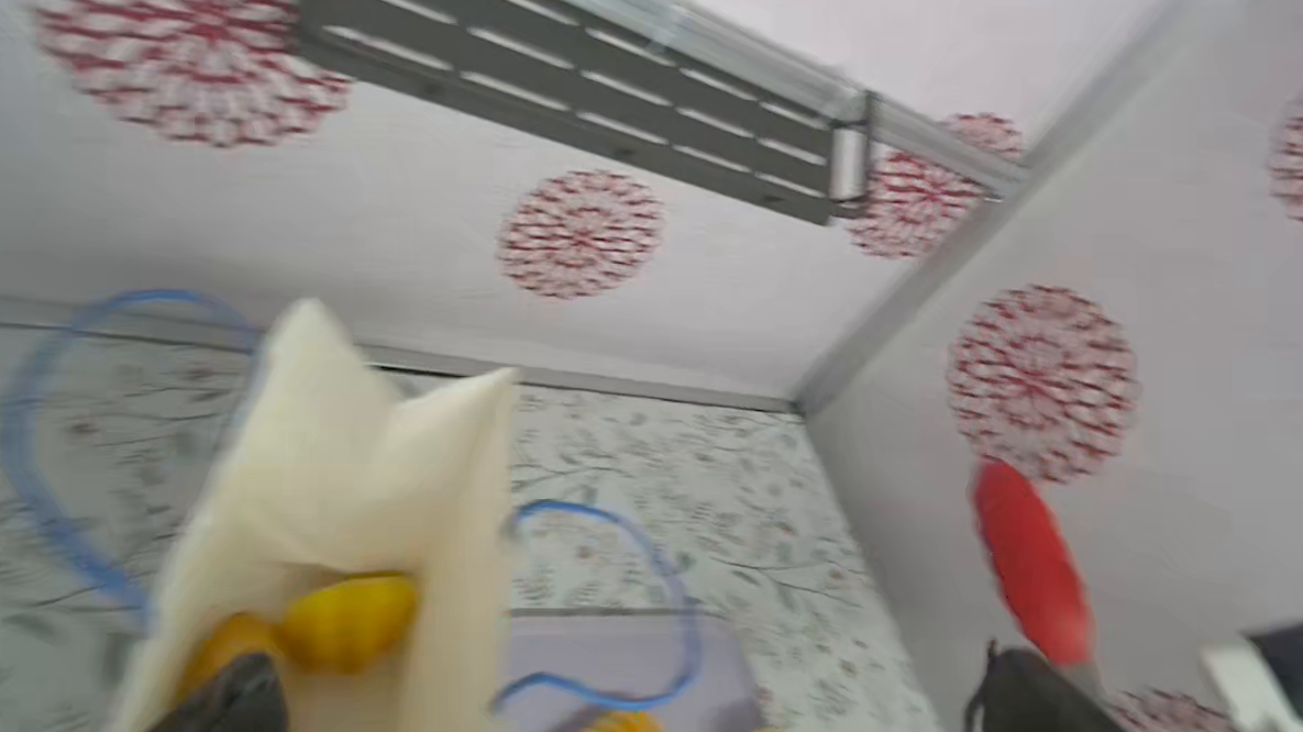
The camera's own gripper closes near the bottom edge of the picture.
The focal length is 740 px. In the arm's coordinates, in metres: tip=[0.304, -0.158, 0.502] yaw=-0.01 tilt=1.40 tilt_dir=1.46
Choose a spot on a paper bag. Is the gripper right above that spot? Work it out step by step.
Paper bag: at (356, 464)
Going straight down, the gripper lands: below the picture
Offset right in the picture ~ -0.014 m
Offset up in the picture ~ 0.242 m
Picture right, in the arm's axes = (cos(yaw), sin(yaw)) = (cos(-0.01), sin(-0.01)) = (1.000, -0.010)
Picture up, in the arm's axes = (-sin(yaw), cos(yaw)) = (0.010, 1.000)
Move = offset right * picture right + offset up * picture up = -0.014 * (1.000, -0.010) + 0.242 * (0.010, 1.000) = (-0.012, 0.242) m
Goal = tip + move = (0.304, -0.158) + (-0.012, 0.242) = (0.292, 0.084) m
Length of the move = sqrt((-0.012)**2 + 0.242**2) = 0.242 m
Lined up (within 0.02 m)? 0.242 >= 0.02, so no
